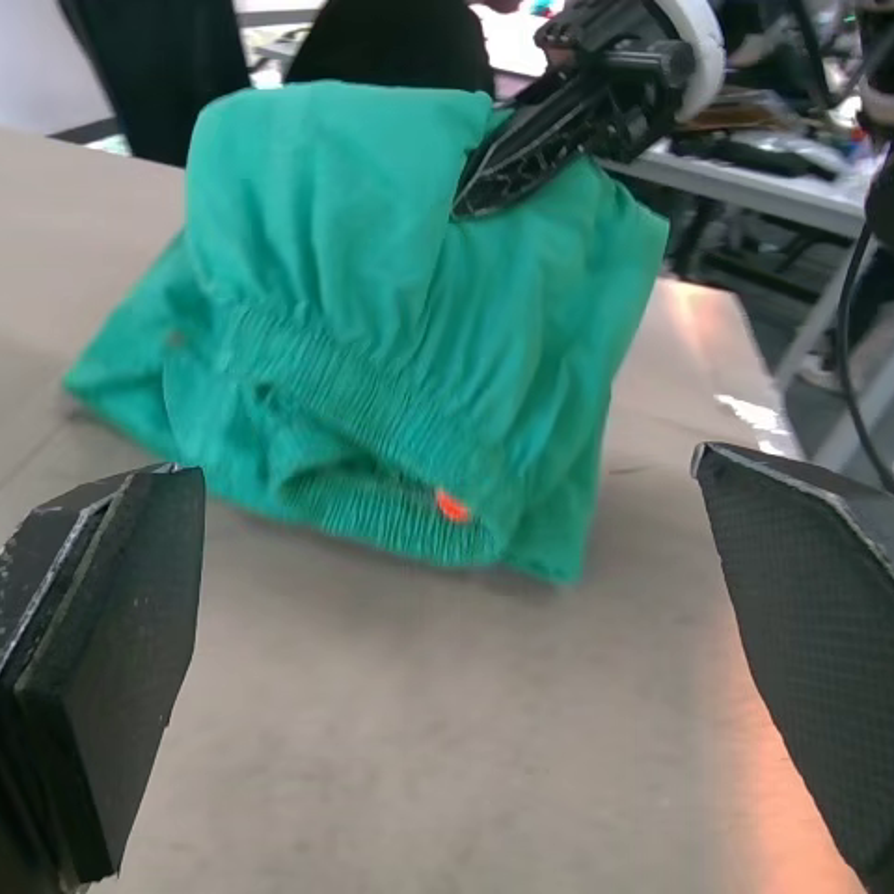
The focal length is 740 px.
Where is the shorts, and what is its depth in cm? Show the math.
Pixel: (390, 354)
Edges: (307, 527), (432, 89)
Span in pixels = sqrt((432 - 307)^2 + (527 - 89)^2) = 455 px
True span ≈ 17.5 cm
Depth = focal length * true span / span in pixels = 740 * 17.5 / 455 = 28.5 cm
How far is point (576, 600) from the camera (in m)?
0.309
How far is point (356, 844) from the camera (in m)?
0.216
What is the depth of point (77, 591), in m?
0.065
